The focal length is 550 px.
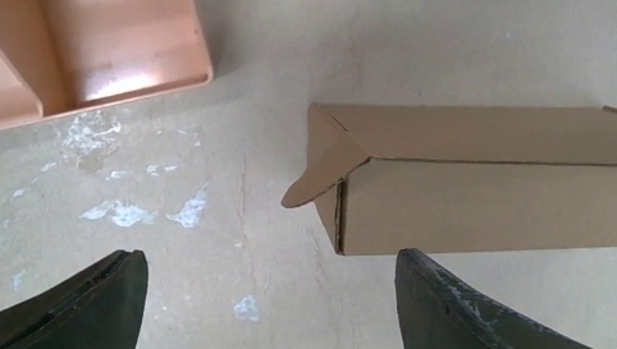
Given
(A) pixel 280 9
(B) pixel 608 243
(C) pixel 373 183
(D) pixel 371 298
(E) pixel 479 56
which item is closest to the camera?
(C) pixel 373 183

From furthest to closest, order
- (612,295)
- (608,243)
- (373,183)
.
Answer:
(612,295), (608,243), (373,183)

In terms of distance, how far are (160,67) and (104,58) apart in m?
0.030

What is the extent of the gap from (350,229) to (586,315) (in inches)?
8.93

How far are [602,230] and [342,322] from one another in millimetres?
161

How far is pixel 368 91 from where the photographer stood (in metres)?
0.316

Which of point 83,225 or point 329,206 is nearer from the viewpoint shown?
point 329,206

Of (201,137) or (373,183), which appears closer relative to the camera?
(373,183)

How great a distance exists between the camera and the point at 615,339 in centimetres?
37.4

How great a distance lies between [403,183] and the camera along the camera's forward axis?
0.229 m

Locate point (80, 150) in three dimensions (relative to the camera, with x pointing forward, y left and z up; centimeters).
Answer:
(30.2, 12.7, 1.4)

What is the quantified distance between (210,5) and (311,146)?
9.4cm

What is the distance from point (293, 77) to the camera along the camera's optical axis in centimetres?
30.9

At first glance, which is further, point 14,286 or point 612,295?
point 612,295

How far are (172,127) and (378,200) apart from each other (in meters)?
0.135

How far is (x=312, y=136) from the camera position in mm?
304

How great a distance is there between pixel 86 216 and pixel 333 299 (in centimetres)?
15.4

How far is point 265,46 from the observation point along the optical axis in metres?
0.303

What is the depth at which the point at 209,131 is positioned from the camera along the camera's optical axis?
309mm

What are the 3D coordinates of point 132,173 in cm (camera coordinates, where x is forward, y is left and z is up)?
(30.8, 9.9, 0.1)

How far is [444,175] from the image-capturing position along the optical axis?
0.231 m

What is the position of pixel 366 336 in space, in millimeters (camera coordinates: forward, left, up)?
(349, -37, -102)

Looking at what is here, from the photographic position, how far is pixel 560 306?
14.28 inches
